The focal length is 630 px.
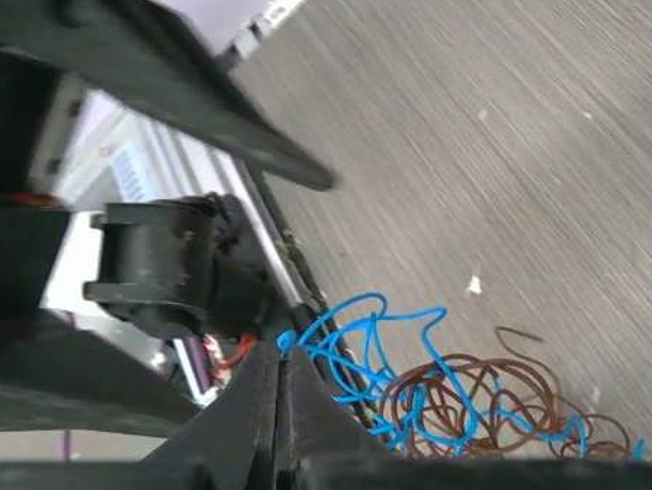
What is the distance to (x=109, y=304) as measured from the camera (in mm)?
395

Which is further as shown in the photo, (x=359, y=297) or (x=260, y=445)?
(x=359, y=297)

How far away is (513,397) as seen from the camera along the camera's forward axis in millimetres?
370

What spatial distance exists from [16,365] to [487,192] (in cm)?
33.0

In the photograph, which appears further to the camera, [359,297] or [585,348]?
[359,297]

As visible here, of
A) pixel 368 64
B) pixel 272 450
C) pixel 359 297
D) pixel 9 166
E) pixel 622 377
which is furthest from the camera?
pixel 368 64

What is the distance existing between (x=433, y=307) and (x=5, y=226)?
0.301 meters

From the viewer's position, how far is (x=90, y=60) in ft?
0.458

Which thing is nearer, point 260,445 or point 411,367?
point 260,445

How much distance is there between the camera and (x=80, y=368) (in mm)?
186

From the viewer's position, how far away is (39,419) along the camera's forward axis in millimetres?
166

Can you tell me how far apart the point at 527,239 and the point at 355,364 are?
0.471 feet

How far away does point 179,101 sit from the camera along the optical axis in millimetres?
150

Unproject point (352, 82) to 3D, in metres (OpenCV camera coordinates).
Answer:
(0.020, -0.131, 0.521)

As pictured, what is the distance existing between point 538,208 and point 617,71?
0.097m

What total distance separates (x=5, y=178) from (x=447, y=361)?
0.987ft

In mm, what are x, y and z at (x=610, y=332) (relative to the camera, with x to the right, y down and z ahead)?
(161, 50, 363)

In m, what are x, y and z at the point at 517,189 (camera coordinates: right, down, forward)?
(0.124, -0.035, 0.418)

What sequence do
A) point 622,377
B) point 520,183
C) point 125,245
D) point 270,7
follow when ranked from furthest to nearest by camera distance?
point 270,7 > point 520,183 > point 125,245 > point 622,377

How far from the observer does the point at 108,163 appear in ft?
2.203

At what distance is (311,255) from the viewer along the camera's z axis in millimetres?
493

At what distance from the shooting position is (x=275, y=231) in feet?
1.699

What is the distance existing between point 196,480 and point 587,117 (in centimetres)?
41.8
